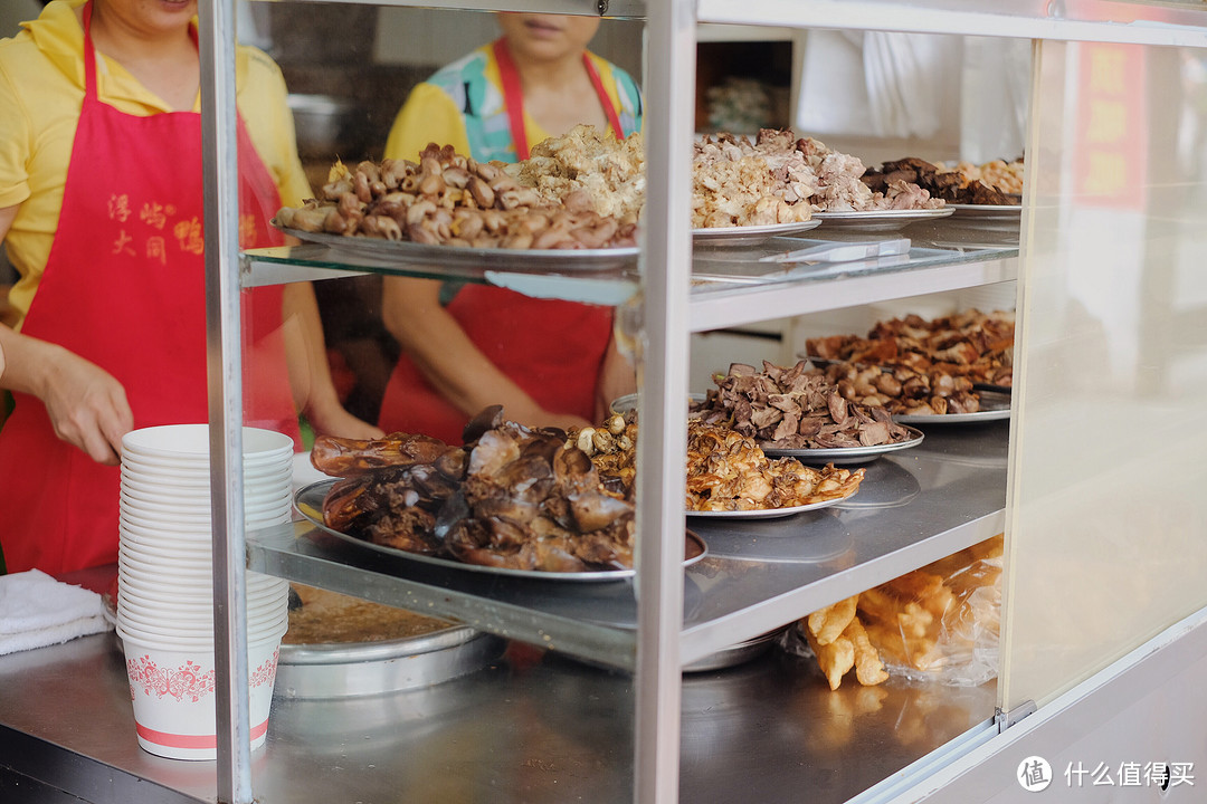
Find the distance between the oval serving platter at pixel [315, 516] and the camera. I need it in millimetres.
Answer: 1381 mm
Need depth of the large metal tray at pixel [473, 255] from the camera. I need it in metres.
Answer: 1.243 m
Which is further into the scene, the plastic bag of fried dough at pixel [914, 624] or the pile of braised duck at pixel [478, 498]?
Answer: the plastic bag of fried dough
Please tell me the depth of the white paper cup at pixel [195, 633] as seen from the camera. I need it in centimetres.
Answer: 140.2 cm
